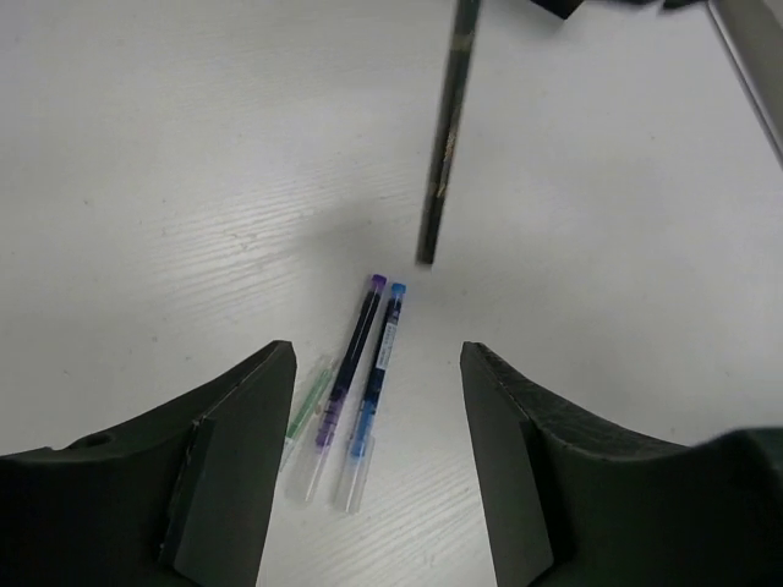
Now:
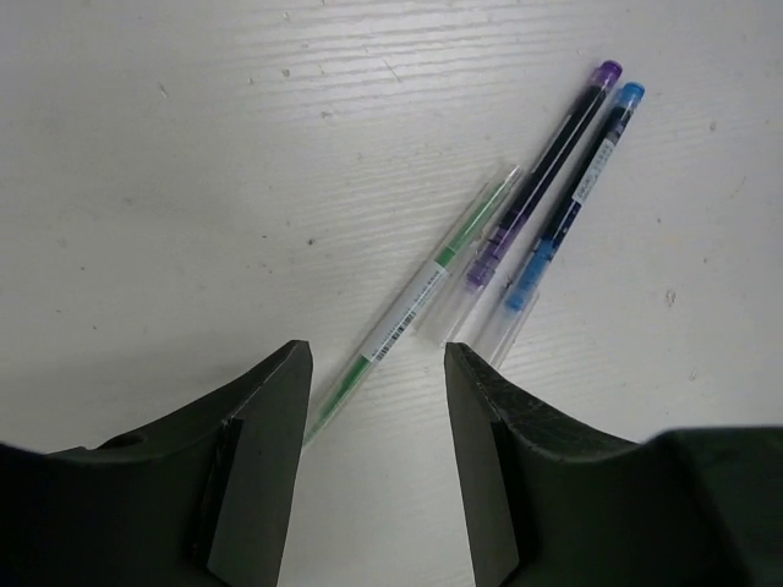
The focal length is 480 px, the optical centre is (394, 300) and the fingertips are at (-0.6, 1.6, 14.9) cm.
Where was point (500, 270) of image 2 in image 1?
[341, 430]
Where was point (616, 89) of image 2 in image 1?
[386, 290]
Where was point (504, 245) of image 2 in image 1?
[336, 412]
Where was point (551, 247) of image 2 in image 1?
[372, 404]
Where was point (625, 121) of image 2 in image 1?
[398, 308]
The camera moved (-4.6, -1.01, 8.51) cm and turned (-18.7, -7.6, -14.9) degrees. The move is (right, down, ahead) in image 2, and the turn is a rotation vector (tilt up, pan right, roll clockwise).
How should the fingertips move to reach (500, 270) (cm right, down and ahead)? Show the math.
In image 1: (341, 430)
Lens distortion: small
Without the rotation = (341, 430) rotated by (18.7, 7.6, 14.9) degrees = (395, 262)
Disparity in x = 395 - 500 = -105 px
Pixels from centre = 395 - 394 = 1 px
Depth = (focal length × move right - pixels from centre × move ahead) / disparity = (480 × (-4.6) - 1 × 8.51) / (-105) = (-2208 - 8.51) / (-105) = -2216.51 / (-105) = 21.1 cm
Right of the camera = (x - centre x) × depth / focal length = (500 - 394) × 21.1 / 480 = 4.7 cm
Down from the camera = (y - centre y) × depth / focal length = (270 - 300) × 21.1 / 480 = -1.3 cm
From the fingertips = (right, down, depth) - fingertips = (4.7, -1.3, 21.1) - (-0.6, 1.6, 14.9) = (5.3, -2.9, 6.2) cm
If I closed now, would that point be between the fingertips? no
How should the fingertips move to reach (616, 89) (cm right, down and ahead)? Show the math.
In image 1: (386, 290)
Lens distortion: small
Without the rotation = (386, 290) rotated by (18.7, 7.6, 14.9) degrees = (476, 134)
Disparity in x = 476 - 616 = -140 px
Pixels from centre = 476 - 394 = 82 px
Depth = (focal length × move right - pixels from centre × move ahead) / disparity = (480 × (-4.6) - 82 × 8.51) / (-140) = (-2208 - 697.82) / (-140) = -2905.82 / (-140) = 20.8 cm
Right of the camera = (x - centre x) × depth / focal length = (616 - 394) × 20.8 / 480 = 9.6 cm
Down from the camera = (y - centre y) × depth / focal length = (89 - 300) × 20.8 / 480 = -9.1 cm
From the fingertips = (right, down, depth) - fingertips = (9.6, -9.1, 20.8) - (-0.6, 1.6, 14.9) = (10.2, -10.7, 5.9) cm
If I closed now, would that point be between the fingertips? no
